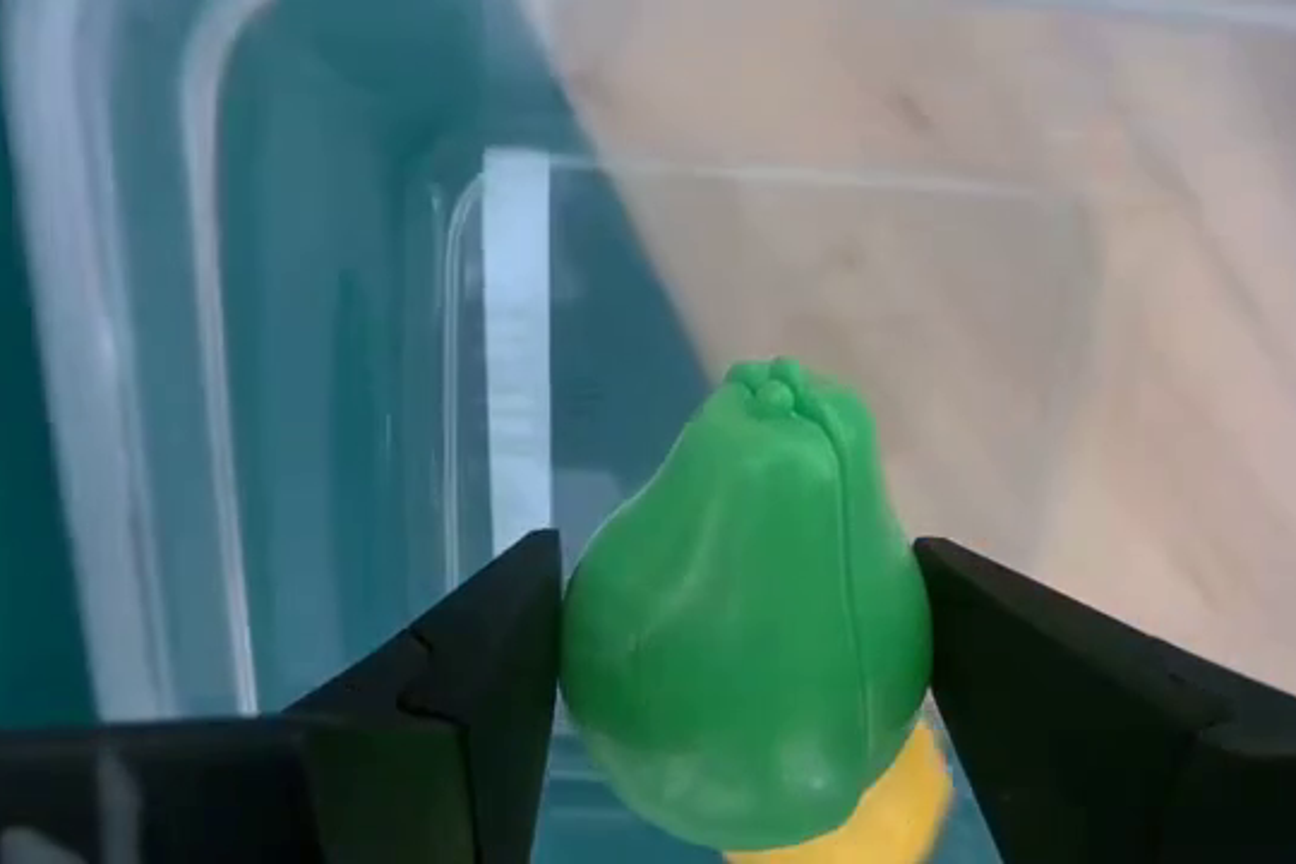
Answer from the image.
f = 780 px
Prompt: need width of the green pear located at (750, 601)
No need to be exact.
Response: 4 cm or so.

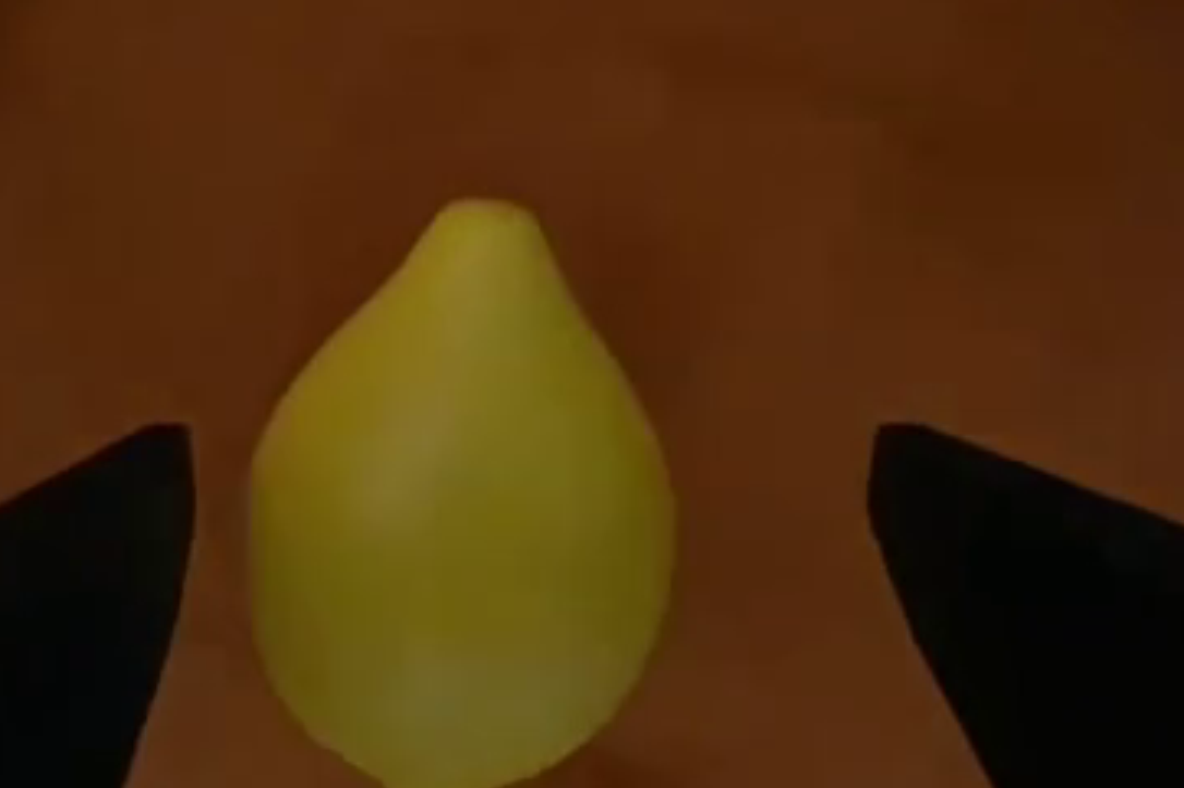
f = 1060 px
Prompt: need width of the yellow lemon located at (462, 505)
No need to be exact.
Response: 5 cm or so.

